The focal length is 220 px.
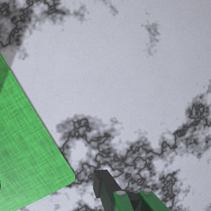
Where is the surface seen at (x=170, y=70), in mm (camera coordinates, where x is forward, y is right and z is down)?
(336, 103, -53)

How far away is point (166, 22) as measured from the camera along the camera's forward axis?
1.081ft

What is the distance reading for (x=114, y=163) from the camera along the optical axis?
332 mm

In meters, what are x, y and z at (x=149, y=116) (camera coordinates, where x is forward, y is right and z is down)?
(0.336, 0.069, 0.017)

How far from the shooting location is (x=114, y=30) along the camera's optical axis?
1.035 ft

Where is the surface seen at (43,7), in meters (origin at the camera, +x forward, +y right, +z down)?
(0.294, -0.087, -0.145)

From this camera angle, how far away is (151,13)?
32.4 centimetres

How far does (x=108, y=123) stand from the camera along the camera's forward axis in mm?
325

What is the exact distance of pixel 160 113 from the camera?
0.338 m

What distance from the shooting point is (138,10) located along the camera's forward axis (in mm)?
320

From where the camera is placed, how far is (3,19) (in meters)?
0.284

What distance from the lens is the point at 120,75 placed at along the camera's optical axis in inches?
12.68
